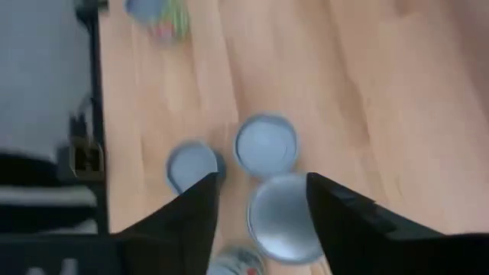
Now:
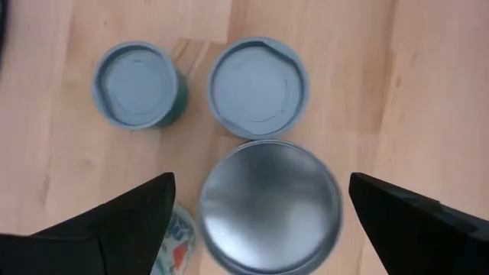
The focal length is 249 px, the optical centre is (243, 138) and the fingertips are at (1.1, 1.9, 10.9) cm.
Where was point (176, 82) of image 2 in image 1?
[216, 158]
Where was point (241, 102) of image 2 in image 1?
[258, 156]
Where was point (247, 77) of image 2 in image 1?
[256, 140]
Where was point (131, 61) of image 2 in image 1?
[185, 155]
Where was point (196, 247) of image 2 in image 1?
[264, 269]
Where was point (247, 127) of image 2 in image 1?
[268, 170]
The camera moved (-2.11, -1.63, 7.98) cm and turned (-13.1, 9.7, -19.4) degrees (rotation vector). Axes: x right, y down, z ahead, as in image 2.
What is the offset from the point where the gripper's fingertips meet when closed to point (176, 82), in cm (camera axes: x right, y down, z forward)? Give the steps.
Same point in image 1: (216, 158)
Lens distortion: small
Without the rotation = (216, 158) rotated by (13.1, -9.7, 19.4) degrees = (177, 83)
Disparity in x = 177 - 176 = 1 px, too small to triangulate
Estimated depth: about 18.1 cm
Right of the camera = (x - centre x) * depth / focal length = (176 - 243) * 18.1 / 249 = -4.9 cm
Down from the camera = (y - centre y) * depth / focal length = (82 - 138) * 18.1 / 249 = -4.1 cm
From the fingertips = (right, down, depth) - fingertips = (-4.9, -4.1, 18.1) - (1.1, 1.9, 10.9) = (-6.0, -6.0, 7.2) cm
Between the fingers? no
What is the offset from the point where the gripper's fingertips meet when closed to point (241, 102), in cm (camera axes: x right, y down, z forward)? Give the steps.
Same point in image 1: (258, 156)
Lens distortion: small
Without the rotation = (258, 156) rotated by (13.1, -9.7, 19.4) degrees = (219, 96)
Disparity in x = 219 - 241 = -22 px
Pixels from centre = 219 - 243 = -24 px
Depth = (focal length * move right - pixels from centre * move ahead) / disparity = (249 * (-2.11) - (-24) * 7.98) / (-22) = (-525.39 - (-191.52)) / (-22) = -333.87 / (-22) = 15.2 cm
Right of the camera = (x - centre x) * depth / focal length = (241 - 243) * 15.2 / 249 = -0.1 cm
Down from the camera = (y - centre y) * depth / focal length = (102 - 138) * 15.2 / 249 = -2.2 cm
From the fingertips = (right, down, depth) - fingertips = (-0.1, -2.2, 15.2) - (1.1, 1.9, 10.9) = (-1.2, -4.1, 4.3) cm
Between the fingers? no
